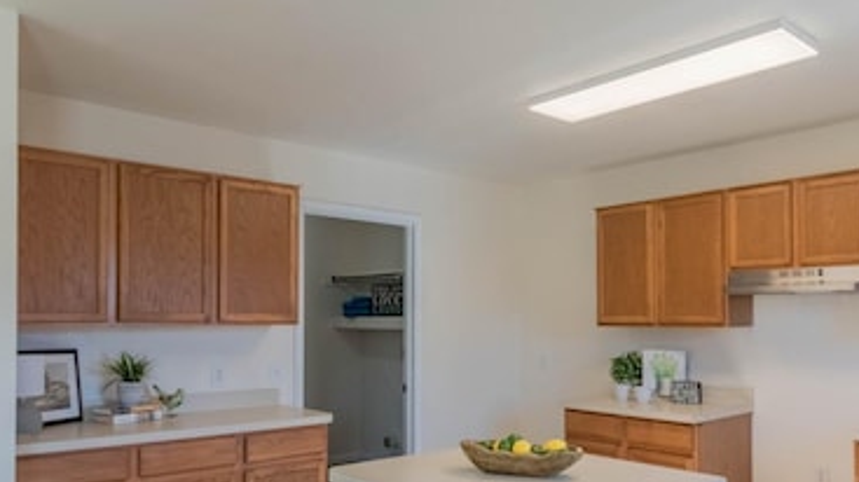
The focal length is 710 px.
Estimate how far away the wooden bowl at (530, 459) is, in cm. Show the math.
Endpoints: (460, 448), (582, 456)
Physical size ≈ 37.3 cm
Size in pixels = sqrt((582 - 460)^2 + (456 - 448)^2) = 122 px
Depth = focal length * physical size / size in pixels = 710 * 37.3 / 122 = 217.1 cm
